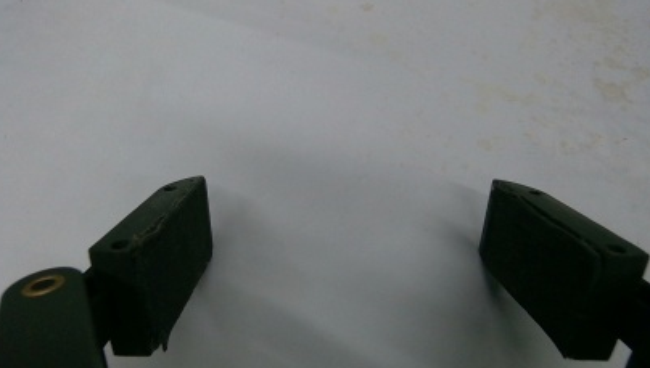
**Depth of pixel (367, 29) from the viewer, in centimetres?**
Approximately 15 centimetres.

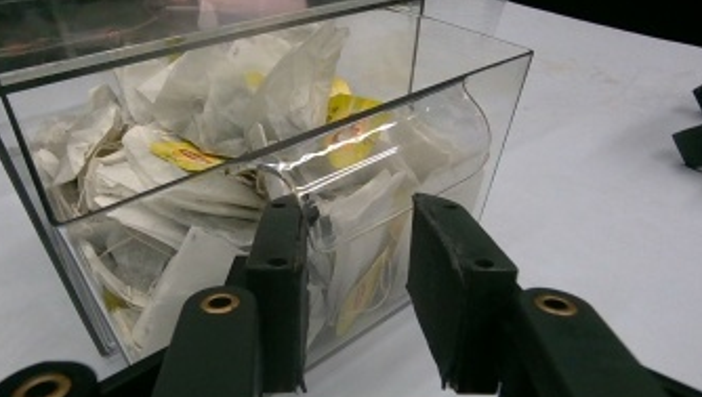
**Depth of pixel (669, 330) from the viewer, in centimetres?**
Approximately 20 centimetres.

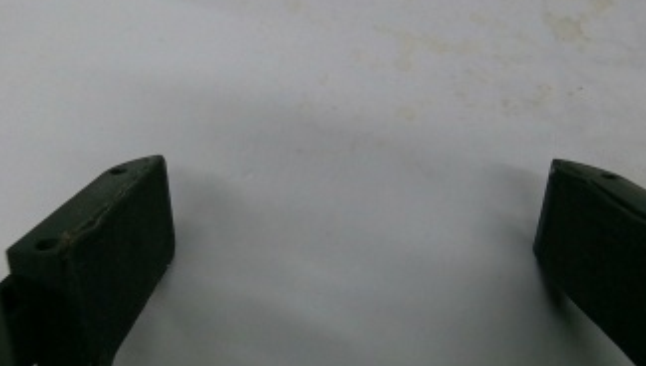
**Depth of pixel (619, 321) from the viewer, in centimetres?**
Approximately 7 centimetres.

